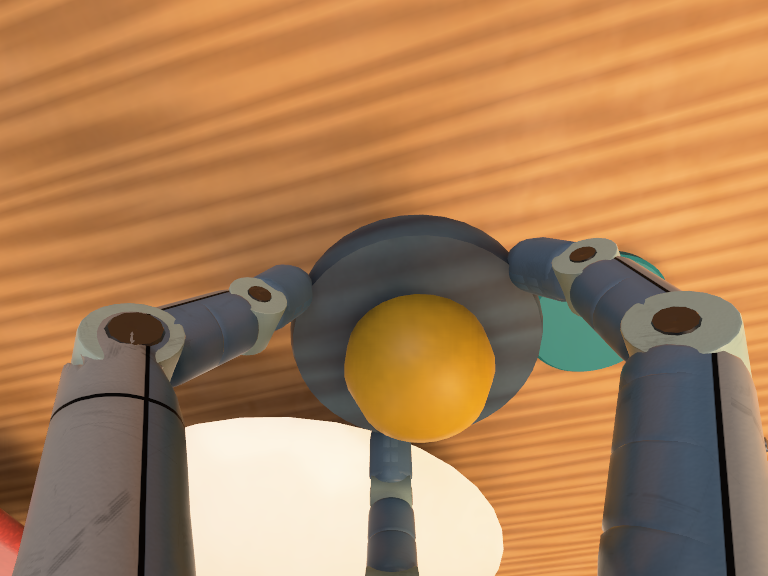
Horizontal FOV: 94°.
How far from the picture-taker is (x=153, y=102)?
0.180 metres

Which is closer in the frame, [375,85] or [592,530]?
[375,85]

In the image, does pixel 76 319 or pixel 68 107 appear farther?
pixel 76 319

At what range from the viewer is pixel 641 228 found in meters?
0.211

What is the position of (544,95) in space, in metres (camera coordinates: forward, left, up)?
(0.179, -0.080, 0.096)

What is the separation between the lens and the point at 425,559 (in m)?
0.257

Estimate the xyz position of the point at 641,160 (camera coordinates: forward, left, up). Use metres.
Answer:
(0.193, -0.139, 0.069)

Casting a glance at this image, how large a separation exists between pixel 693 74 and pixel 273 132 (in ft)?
0.691

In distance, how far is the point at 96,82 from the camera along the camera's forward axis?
176 millimetres

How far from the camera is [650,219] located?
0.208 meters

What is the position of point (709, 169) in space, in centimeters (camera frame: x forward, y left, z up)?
(19.5, -17.8, 6.5)

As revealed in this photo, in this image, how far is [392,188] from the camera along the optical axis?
200 millimetres

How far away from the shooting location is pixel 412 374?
4.07 inches

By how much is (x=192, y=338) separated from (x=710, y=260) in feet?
0.930

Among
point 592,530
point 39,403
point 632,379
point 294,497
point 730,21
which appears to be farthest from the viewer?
point 592,530

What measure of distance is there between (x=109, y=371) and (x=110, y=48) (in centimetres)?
18.8

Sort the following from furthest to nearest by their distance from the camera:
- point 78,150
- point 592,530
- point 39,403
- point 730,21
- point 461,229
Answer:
point 592,530 > point 39,403 > point 78,150 > point 730,21 > point 461,229

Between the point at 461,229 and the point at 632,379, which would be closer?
the point at 632,379

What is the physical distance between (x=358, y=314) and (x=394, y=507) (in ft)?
0.245

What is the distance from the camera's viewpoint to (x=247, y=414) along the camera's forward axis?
0.282m

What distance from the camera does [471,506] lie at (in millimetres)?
237

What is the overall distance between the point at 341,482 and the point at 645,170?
0.820 feet
